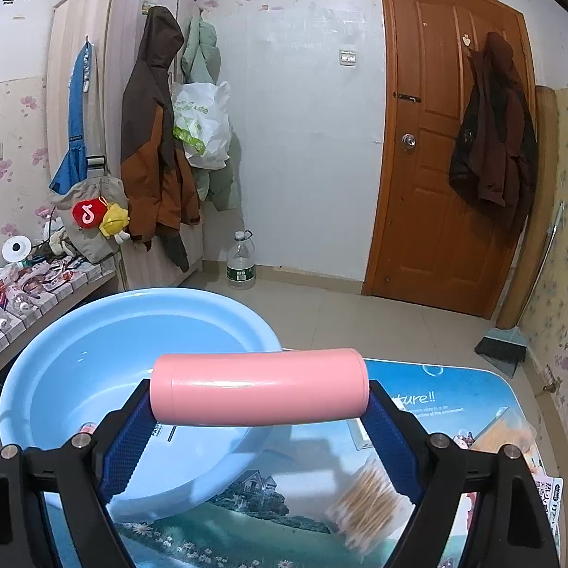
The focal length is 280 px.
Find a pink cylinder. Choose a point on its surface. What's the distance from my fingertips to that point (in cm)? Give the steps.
Where the fingertips would meet: pixel (262, 381), depth ≈ 12.9 cm
Pink cylinder: pixel (316, 386), depth ≈ 10.1 cm
Forward = object depth − fingertip depth = 10.1 − 12.9 = -2.8 cm
Right of the fingertips ≈ 2.0 cm
Down from the fingertips ≈ -0.6 cm
Total distance = √(forward² + right² + down²) = √((-2.8)² + 2.0² + (-0.6)²) = 3.5 cm
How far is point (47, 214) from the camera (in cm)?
98.5
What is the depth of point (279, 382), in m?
0.10
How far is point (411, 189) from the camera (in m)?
1.20
